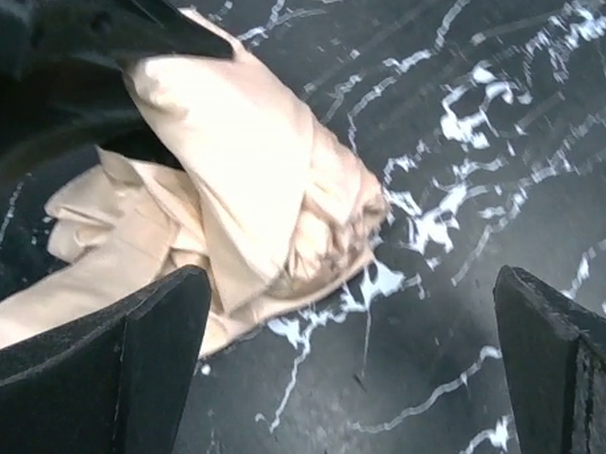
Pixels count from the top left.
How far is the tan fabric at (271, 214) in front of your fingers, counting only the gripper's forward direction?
Something like 62 mm.

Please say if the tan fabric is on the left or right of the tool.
From what I can see, left.

